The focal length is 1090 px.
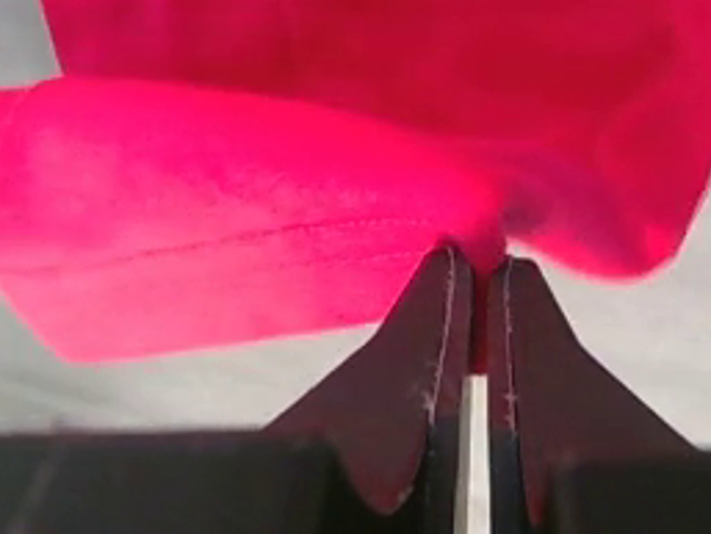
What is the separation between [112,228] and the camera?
216 millimetres

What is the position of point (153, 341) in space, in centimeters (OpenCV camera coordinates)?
(-4.4, 1.6, 25.1)

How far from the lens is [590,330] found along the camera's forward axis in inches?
10.82

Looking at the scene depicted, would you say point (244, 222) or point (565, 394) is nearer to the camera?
point (565, 394)

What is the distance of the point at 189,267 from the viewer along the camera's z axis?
218mm

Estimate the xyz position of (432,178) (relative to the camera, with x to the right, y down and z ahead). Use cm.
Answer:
(1.2, -1.4, 16.8)

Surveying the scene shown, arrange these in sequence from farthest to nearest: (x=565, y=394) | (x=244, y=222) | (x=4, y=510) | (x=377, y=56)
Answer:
1. (x=377, y=56)
2. (x=244, y=222)
3. (x=565, y=394)
4. (x=4, y=510)

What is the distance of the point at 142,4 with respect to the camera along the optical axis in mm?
302

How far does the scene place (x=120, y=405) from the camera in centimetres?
40.6

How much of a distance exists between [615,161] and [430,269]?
0.378 ft

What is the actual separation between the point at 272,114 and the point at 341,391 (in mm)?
106

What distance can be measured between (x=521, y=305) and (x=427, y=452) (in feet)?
0.132

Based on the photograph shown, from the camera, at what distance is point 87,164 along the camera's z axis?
20.9cm

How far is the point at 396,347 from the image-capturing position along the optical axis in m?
0.106

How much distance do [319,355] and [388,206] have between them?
164 millimetres

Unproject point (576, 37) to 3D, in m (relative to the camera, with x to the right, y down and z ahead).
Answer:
(0.050, -0.051, 0.236)

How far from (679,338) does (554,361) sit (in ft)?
0.566

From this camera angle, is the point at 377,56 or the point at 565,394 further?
the point at 377,56

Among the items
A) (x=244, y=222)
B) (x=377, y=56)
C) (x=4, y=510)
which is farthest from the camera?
(x=377, y=56)

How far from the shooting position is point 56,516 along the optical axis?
3.6cm

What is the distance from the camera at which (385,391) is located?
94mm

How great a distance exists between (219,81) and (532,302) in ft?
0.653
